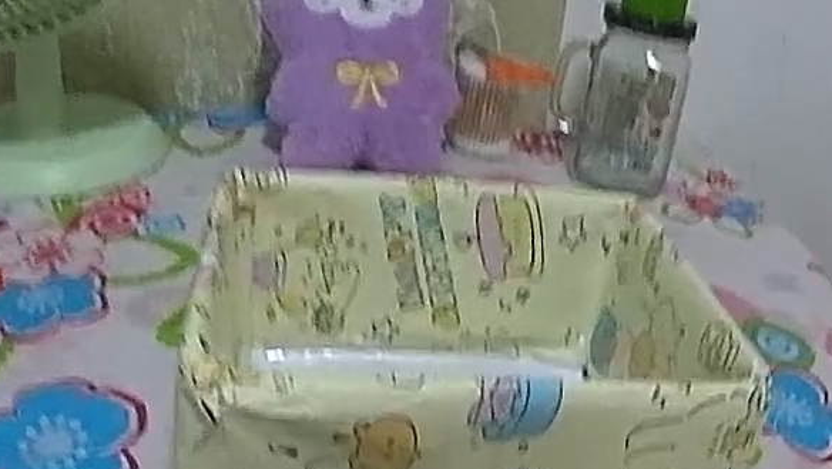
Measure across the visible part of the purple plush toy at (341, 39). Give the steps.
Real size ~ 13.3 cm
Edges: (268, 42), (448, 37)
Apparent size = sqrt((448 - 268)**2 + (42 - 37)**2) = 180 px
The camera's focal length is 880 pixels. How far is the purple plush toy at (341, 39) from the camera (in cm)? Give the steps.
Depth = focal length * real size / apparent size = 880 * 13.3 / 180 = 65.0 cm
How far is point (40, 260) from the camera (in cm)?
50.1
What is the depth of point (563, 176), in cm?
66.9
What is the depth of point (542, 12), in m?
0.708
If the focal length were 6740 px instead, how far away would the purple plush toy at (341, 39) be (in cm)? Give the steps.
Depth = focal length * real size / apparent size = 6740 * 13.3 / 180 = 498.0 cm
